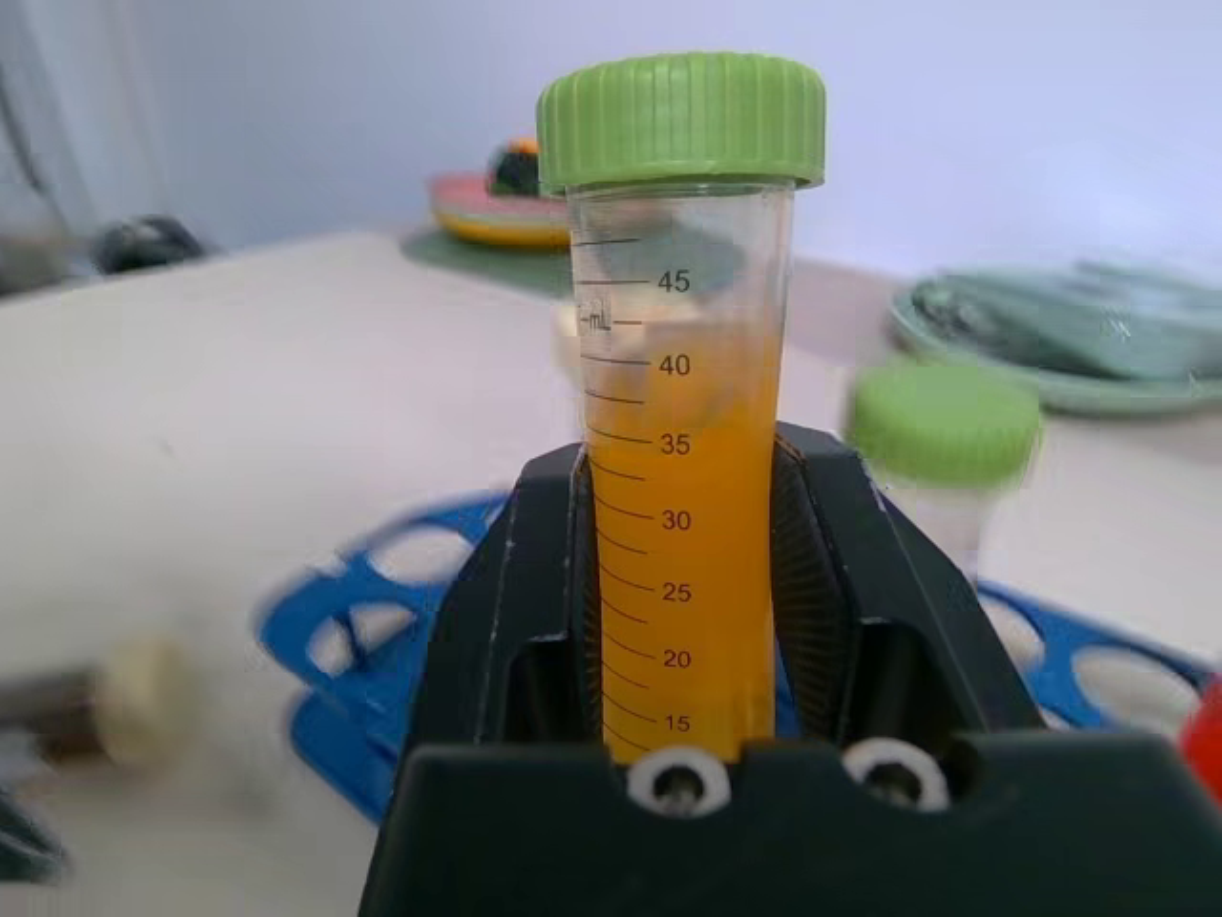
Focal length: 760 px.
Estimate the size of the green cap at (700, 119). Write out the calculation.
Physical span ≈ 3.1 cm
Edges: (537, 124), (823, 117)
Apparent span = sqrt((823 - 537)^2 + (124 - 117)^2) = 286 px
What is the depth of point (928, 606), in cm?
6.6
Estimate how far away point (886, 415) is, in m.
0.139
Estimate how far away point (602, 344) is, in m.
0.089
